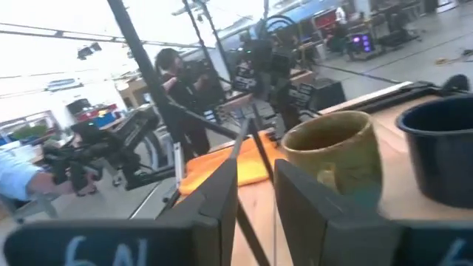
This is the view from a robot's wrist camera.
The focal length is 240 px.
Robot, is the olive cup @ [333, 159] under 20 centimeters from your finger tips?
yes

